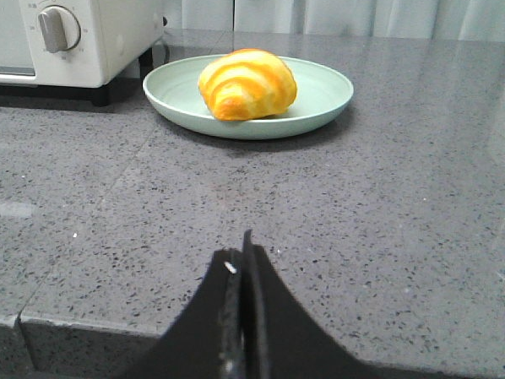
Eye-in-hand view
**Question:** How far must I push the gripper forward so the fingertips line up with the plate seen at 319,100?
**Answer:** 30.6 centimetres

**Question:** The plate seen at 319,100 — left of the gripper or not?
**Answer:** no

